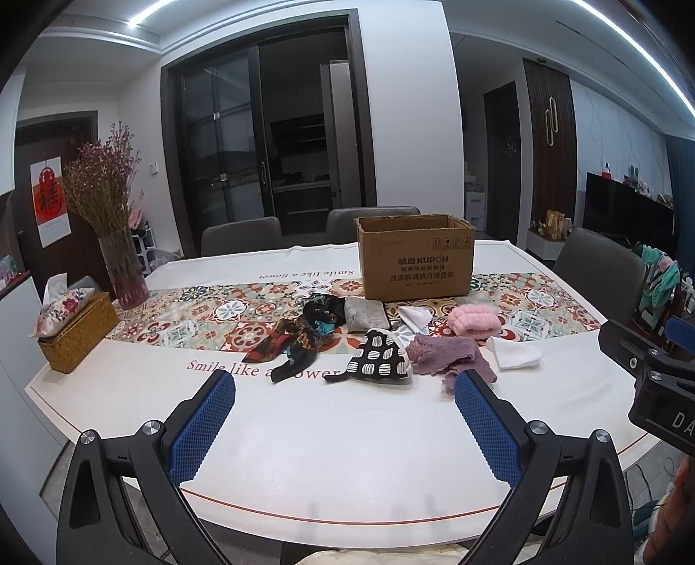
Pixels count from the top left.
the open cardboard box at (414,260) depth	50 cm
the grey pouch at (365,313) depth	49 cm
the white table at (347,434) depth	29 cm
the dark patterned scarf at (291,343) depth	44 cm
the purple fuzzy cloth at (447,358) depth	36 cm
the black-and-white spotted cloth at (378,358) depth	37 cm
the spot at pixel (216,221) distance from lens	190 cm
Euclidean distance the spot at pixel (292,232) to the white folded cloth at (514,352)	368 cm
